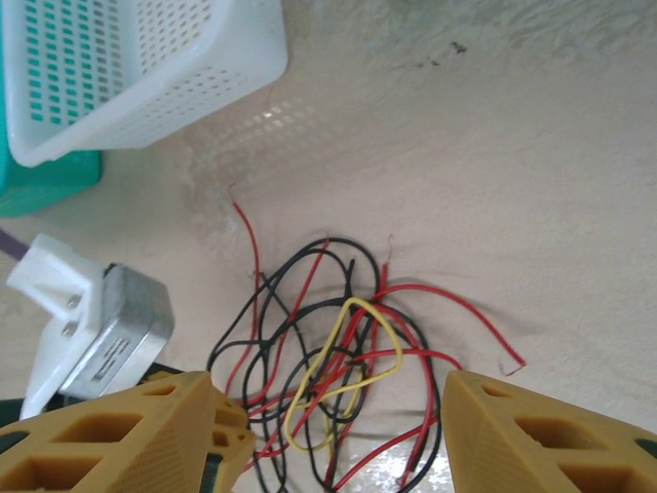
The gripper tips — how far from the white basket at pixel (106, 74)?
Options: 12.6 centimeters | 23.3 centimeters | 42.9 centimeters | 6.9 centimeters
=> 42.9 centimeters
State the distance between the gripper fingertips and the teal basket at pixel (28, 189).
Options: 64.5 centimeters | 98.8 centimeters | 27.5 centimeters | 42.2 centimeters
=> 42.2 centimeters
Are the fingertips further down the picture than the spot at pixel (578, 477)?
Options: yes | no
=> no
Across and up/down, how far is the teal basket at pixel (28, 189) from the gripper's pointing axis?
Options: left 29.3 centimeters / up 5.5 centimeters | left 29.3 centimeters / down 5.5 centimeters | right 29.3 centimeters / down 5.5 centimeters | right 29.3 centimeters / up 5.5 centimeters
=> left 29.3 centimeters / down 5.5 centimeters
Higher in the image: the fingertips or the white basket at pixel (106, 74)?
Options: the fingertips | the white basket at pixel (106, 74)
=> the white basket at pixel (106, 74)
